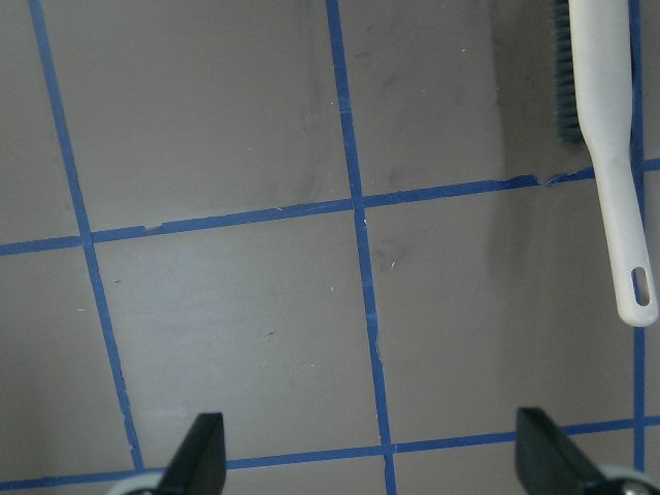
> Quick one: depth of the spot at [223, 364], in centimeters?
44.6 cm
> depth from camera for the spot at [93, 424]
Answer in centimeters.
46.3 cm
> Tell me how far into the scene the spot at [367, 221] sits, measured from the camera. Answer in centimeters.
41.4 cm
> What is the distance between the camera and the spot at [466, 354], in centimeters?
43.6 cm
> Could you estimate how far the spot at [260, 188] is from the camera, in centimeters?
41.1 cm
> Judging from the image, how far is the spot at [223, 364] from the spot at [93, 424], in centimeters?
14.6 cm
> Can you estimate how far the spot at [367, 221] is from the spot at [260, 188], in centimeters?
9.7 cm
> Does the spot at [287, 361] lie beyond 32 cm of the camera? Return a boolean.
True
